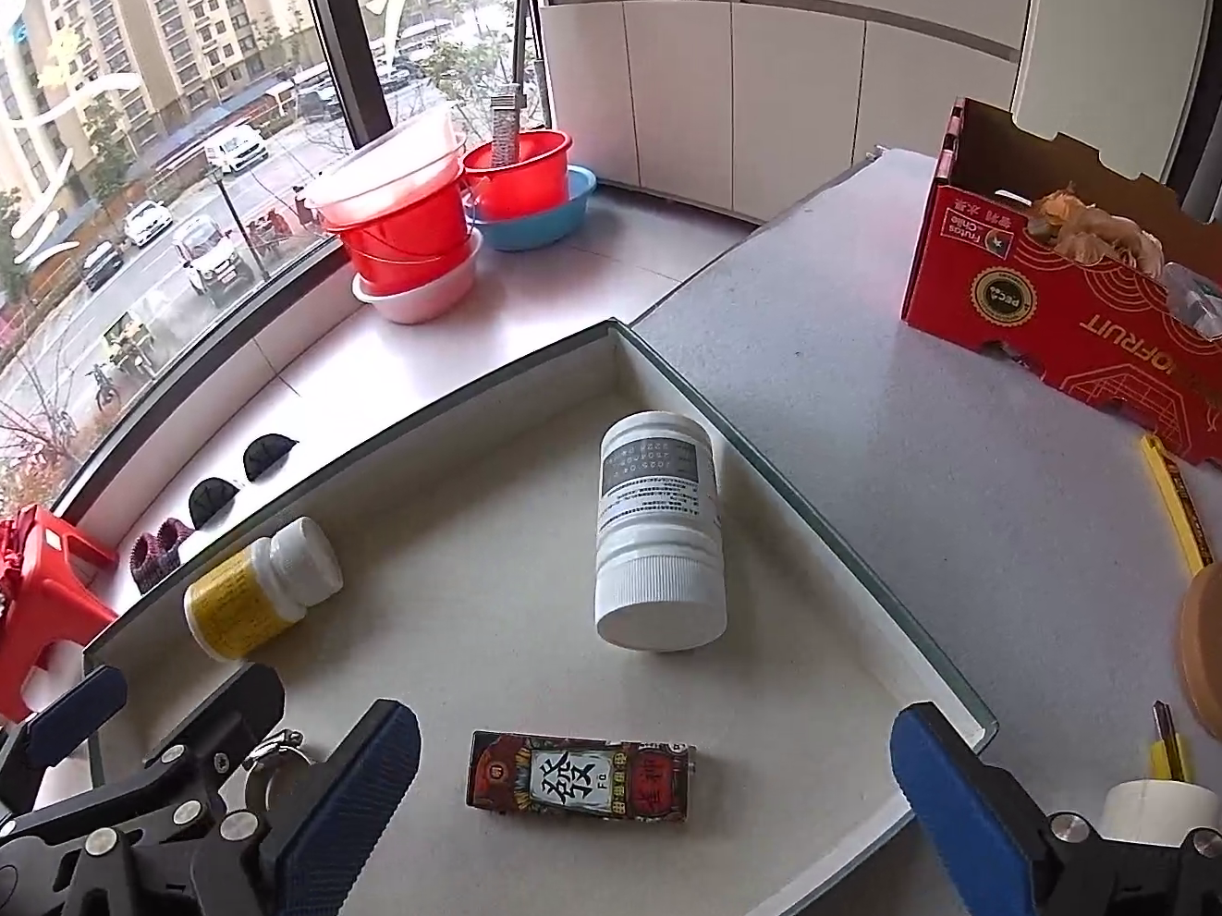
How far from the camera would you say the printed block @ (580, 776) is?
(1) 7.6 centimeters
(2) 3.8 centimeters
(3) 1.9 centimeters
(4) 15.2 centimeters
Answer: 4
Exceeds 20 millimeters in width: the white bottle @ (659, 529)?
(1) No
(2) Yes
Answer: 2
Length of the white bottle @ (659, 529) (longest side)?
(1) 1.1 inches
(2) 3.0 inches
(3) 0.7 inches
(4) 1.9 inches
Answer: 2
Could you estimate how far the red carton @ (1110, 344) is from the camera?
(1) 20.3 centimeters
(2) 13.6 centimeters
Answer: 1
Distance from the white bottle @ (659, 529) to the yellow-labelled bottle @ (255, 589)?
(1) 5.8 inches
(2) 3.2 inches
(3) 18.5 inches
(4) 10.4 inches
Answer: 1
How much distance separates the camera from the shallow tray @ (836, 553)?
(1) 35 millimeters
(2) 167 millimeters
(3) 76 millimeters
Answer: 2
